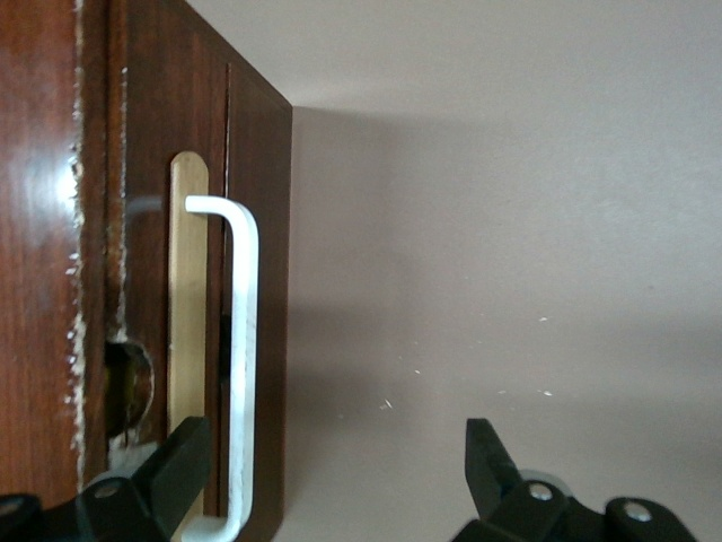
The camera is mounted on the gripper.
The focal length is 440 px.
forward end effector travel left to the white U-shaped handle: 3.6 centimeters
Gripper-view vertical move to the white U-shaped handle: Down
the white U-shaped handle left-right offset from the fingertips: Left: 6.3 centimeters
